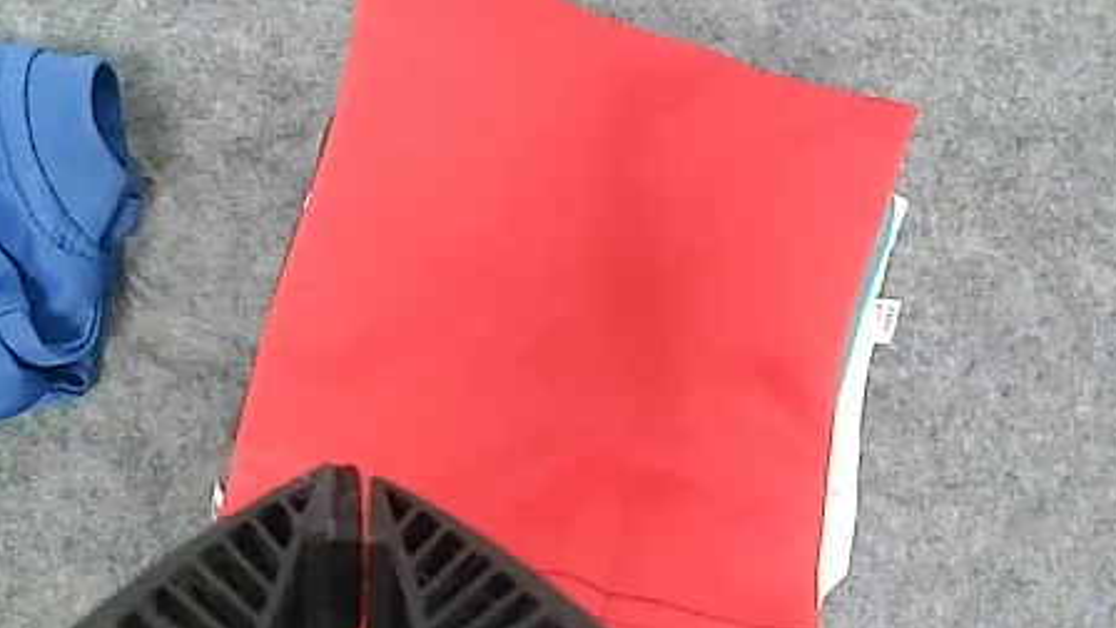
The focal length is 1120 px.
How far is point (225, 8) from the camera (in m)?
0.341
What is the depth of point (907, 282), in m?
0.385
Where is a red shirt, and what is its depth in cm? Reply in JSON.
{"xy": [591, 292], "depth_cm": 28.4}
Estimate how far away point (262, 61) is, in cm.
34.1
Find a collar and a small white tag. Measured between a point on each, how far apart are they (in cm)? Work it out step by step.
Collar: pixel (80, 130), depth ≈ 29.2 cm
Small white tag: pixel (888, 320), depth ≈ 34.6 cm
Gap in the image plane ≈ 23.6 cm
Depth gap = 34.6 - 29.2 = 5.4 cm
Distance = √(gap in the image plane² + depth gap²) = √(23.6² + 5.4²) = 24.2 cm
